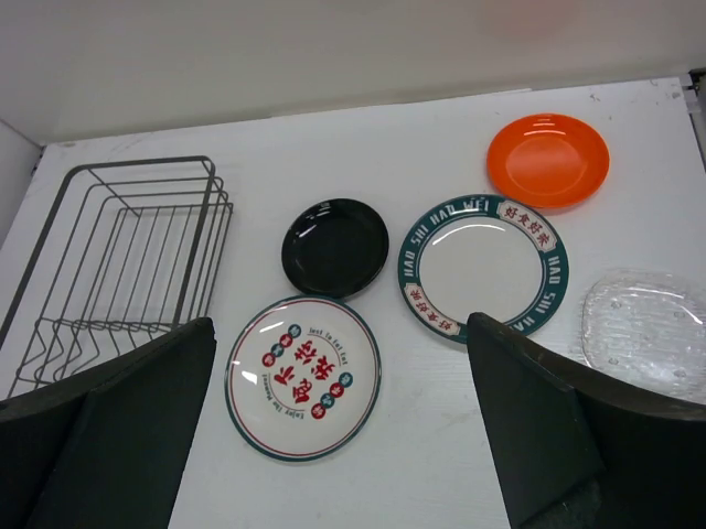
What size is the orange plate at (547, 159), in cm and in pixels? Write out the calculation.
Physical span ≈ 15.2 cm
Edges: (488, 160), (609, 160)
Span in the image = 609 - 488 = 121 px
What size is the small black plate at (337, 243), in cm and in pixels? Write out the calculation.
Physical span ≈ 14.7 cm
Edges: (284, 239), (386, 255)
Span in the image = √((386 - 284)² + (255 - 239)²) = 103 px
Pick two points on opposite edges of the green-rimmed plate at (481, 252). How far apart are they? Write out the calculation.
Physical span ≈ 20.2 cm
Edges: (398, 277), (566, 256)
Span in the image = √((566 - 398)² + (277 - 256)²) = 169 px
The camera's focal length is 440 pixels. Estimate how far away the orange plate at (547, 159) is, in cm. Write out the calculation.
Depth = focal length × physical span / span in the image = 440 × 15.2 / 121 = 55.3 cm
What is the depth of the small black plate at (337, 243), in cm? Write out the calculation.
Depth = focal length × physical span / span in the image = 440 × 14.7 / 103 = 62.8 cm
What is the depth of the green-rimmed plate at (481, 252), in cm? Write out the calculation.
Depth = focal length × physical span / span in the image = 440 × 20.2 / 169 = 52.6 cm
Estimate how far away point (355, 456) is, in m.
0.49
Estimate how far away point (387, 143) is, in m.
0.66
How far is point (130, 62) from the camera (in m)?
0.66
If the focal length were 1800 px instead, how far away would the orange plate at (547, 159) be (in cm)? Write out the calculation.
Depth = focal length × physical span / span in the image = 1800 × 15.2 / 121 = 226.1 cm
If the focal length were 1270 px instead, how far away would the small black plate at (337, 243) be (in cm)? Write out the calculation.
Depth = focal length × physical span / span in the image = 1270 × 14.7 / 103 = 181.3 cm
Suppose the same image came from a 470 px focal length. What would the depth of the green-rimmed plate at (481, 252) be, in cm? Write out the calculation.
Depth = focal length × physical span / span in the image = 470 × 20.2 / 169 = 56.2 cm
